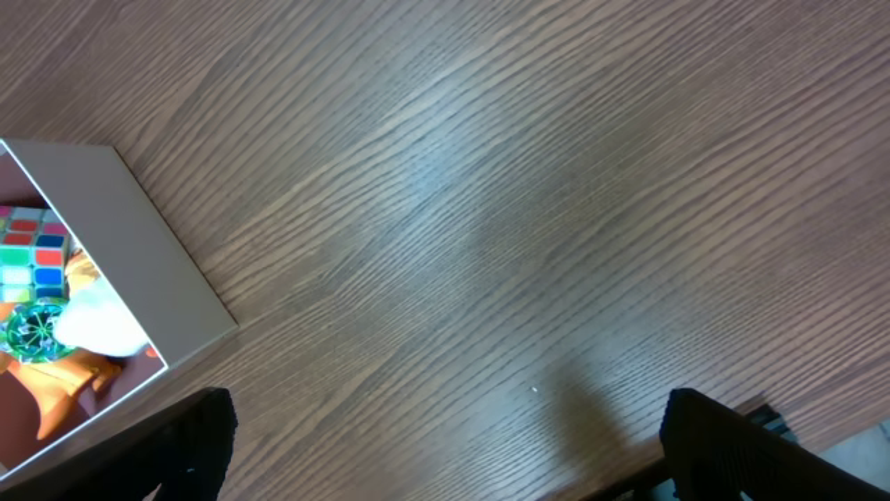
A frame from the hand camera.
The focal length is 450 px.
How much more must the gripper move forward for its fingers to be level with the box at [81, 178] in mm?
253 millimeters

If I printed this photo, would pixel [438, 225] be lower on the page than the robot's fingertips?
no

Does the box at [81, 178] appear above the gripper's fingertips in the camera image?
yes

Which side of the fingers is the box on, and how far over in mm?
left by 272 millimeters

